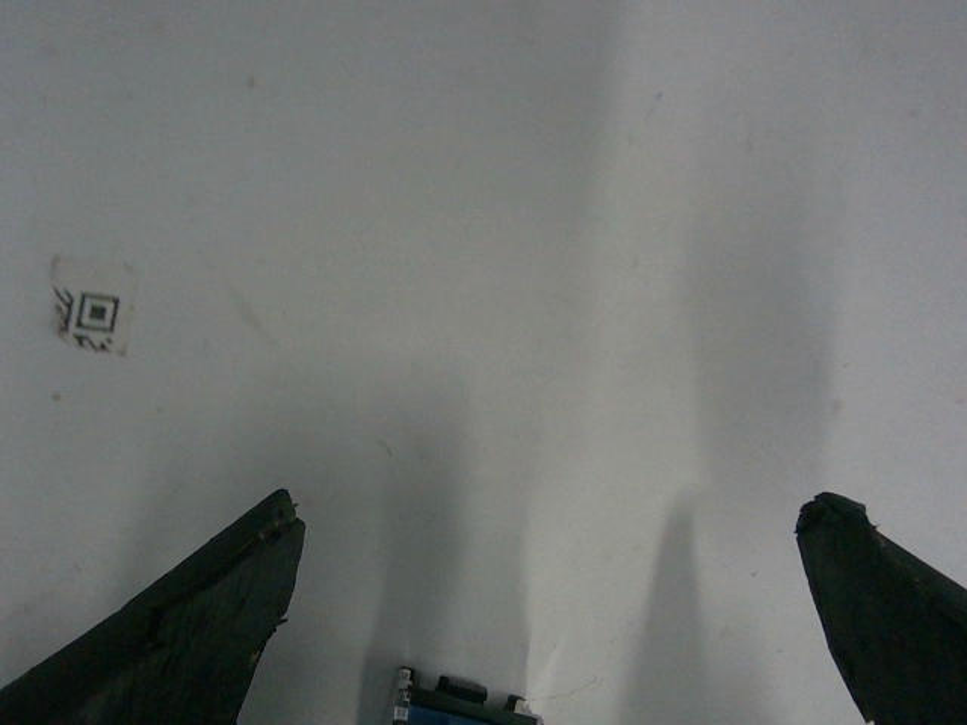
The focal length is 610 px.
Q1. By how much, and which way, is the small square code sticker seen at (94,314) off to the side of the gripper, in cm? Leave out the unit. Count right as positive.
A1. -9.3

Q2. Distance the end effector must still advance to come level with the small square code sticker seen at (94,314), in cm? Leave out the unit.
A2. 3.7

